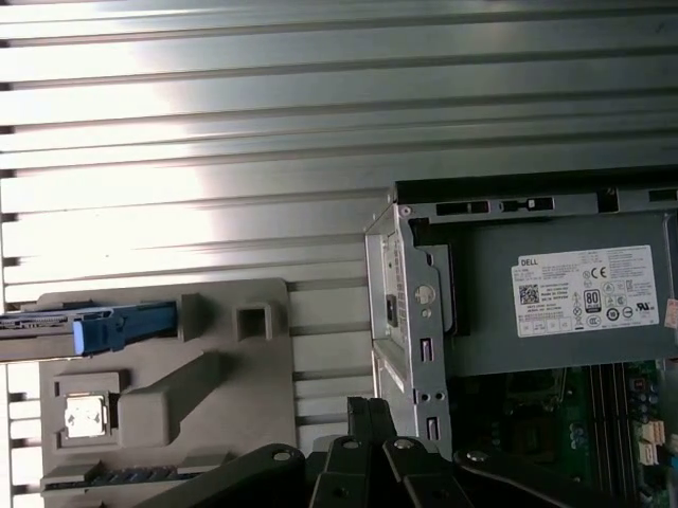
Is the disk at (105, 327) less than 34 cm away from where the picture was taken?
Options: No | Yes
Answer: Yes
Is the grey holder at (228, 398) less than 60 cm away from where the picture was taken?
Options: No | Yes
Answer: Yes
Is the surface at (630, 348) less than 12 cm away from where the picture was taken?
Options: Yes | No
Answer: No
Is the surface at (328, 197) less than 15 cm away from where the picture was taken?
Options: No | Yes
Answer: No
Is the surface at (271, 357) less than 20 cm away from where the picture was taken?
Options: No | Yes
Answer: No
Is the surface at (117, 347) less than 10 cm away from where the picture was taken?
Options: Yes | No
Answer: No
